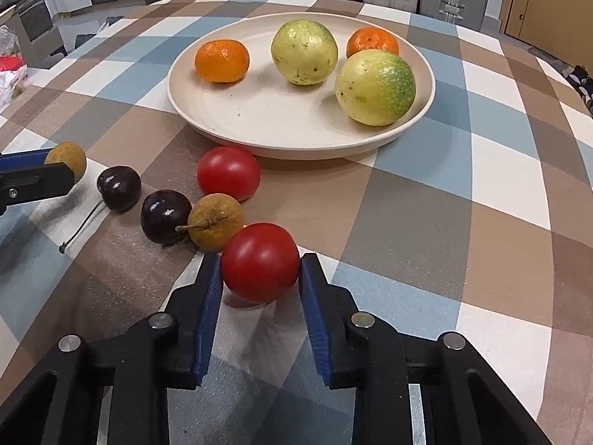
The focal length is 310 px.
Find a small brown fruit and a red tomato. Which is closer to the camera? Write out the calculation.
Small brown fruit: pixel (215, 219), depth ≈ 14.8 cm
Red tomato: pixel (260, 262), depth ≈ 11.2 cm
Compare the depths: 11.2 < 14.8
Closer: red tomato
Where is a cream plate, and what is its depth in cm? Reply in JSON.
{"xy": [263, 113], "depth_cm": 23.3}
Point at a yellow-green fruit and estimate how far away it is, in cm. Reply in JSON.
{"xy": [374, 86], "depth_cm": 17.6}
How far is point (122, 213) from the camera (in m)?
0.189
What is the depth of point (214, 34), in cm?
28.7
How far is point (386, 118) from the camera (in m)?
0.188
